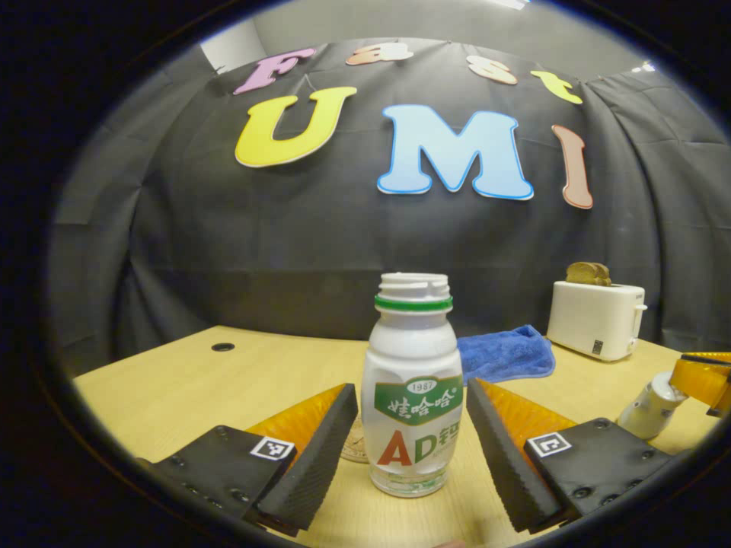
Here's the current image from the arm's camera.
1. Estimate the distance from the camera to the surface at (x=435, y=258). Roughly is fine.
545 mm.
2. I want to know how far the surface at (x=495, y=332) is from the surface at (x=490, y=253). Roughly is fine.
218 mm.
3. How far back from the lens is the surface at (x=495, y=332)? Roughly is fine.
500 mm.
4. What's the as-the-crow-flies distance from the surface at (x=435, y=258) to the surface at (x=365, y=229)? Roughly is fine.
179 mm.
